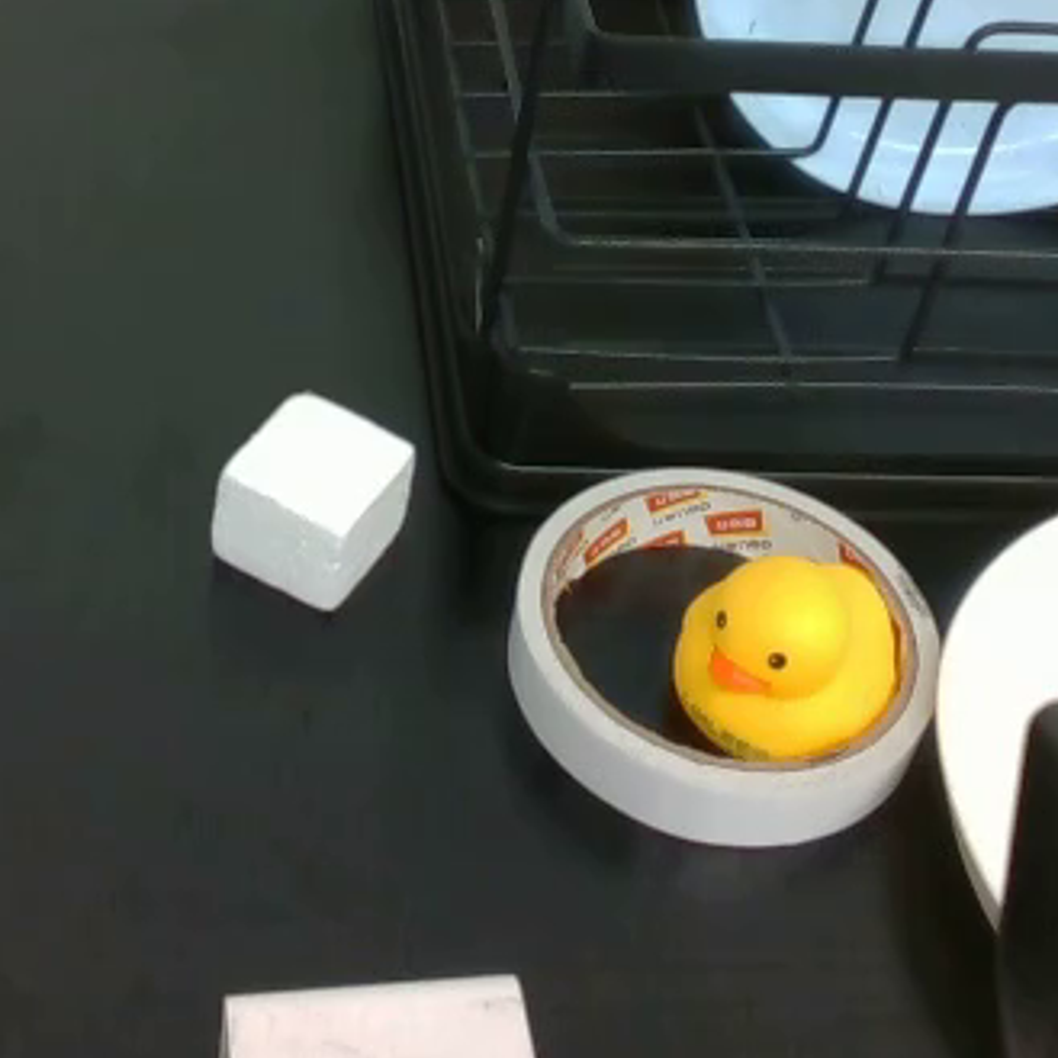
To look directly at the duck, should a person facing the camera head-on turn left or right? Left.
Would shoving the duck leftward bring it closer to the middle of the picture? Yes.
